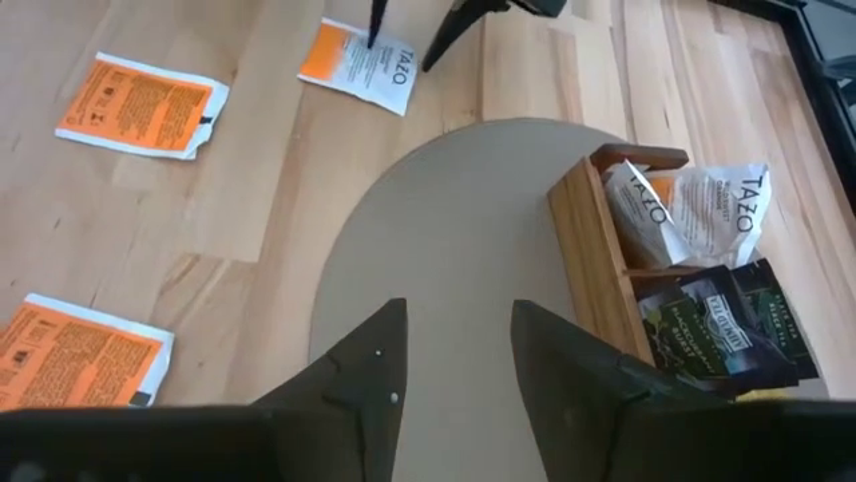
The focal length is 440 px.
**Question:** fingertips to the orange packet at column 143, row 111, full move in tool frame pls
[1] right: 7.4 inches, down: 1.5 inches, forward: 7.3 inches
[2] right: 7.4 inches, up: 1.5 inches, forward: 7.3 inches
[3] left: 7.4 inches, down: 1.5 inches, forward: 7.3 inches
[4] left: 7.4 inches, up: 1.5 inches, forward: 7.3 inches
**Answer:** 4

**Question:** Robot hand: nearer to the dark tea packet at column 756, row 280 or to the white packet at column 372, row 74?
[1] the dark tea packet
[2] the white packet
**Answer:** 1

